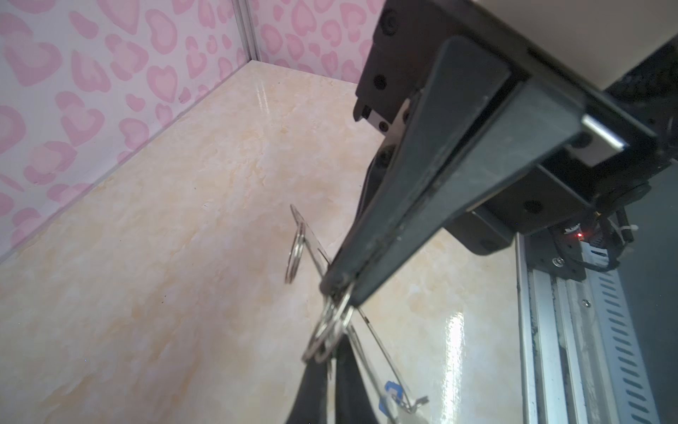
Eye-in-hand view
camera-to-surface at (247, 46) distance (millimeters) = 711
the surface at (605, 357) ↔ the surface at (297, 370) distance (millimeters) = 370
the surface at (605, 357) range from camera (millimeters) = 285
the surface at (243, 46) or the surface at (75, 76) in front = surface at (75, 76)
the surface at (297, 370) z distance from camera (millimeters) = 278
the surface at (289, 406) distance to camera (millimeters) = 259
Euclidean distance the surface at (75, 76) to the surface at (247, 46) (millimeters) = 440
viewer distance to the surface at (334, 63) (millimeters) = 681
